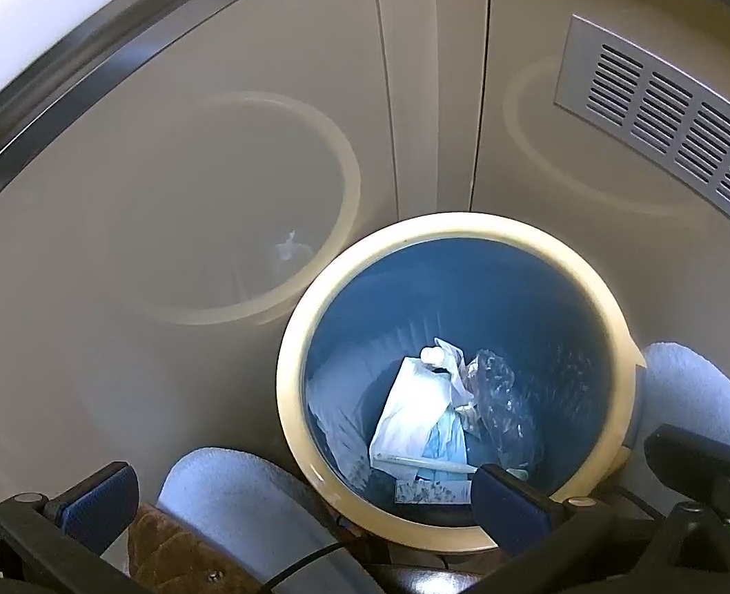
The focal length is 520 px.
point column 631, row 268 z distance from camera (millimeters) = 431
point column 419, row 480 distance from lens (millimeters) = 565
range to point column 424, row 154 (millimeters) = 480
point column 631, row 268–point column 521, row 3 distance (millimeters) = 256
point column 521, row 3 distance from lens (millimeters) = 301
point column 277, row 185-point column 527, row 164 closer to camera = point column 277, row 185
